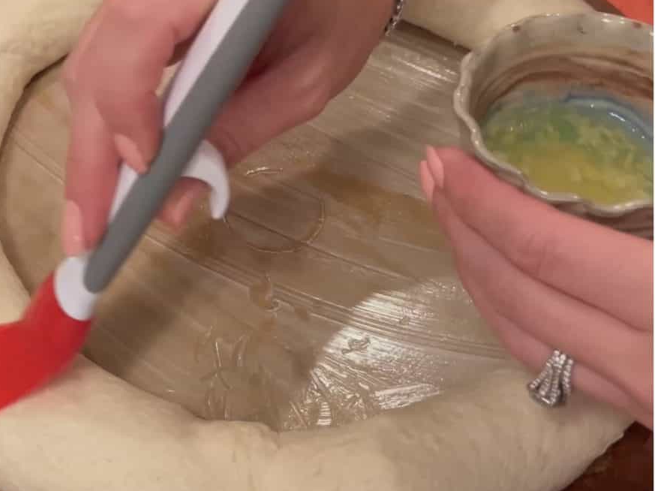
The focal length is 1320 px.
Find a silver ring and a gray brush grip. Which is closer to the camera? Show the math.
Silver ring: pixel (554, 381), depth ≈ 43.1 cm
Gray brush grip: pixel (216, 83), depth ≈ 36.1 cm
Compare the depths: 36.1 < 43.1
Closer: gray brush grip
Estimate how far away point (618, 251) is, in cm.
38.7
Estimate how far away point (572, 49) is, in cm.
44.9
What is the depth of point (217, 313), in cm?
50.3
